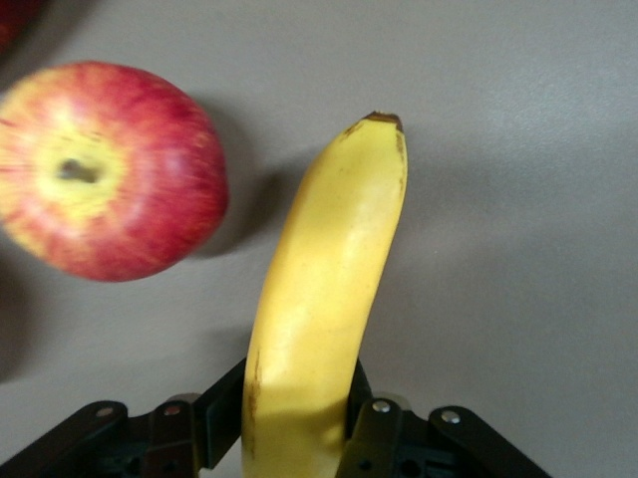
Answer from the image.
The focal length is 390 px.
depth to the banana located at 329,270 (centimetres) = 12.1
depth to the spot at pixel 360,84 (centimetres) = 17.3
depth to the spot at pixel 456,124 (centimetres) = 17.6
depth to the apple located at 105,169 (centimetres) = 11.3
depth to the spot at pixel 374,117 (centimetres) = 13.0
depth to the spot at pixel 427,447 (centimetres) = 10.6
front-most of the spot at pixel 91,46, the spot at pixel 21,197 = spot at pixel 21,197
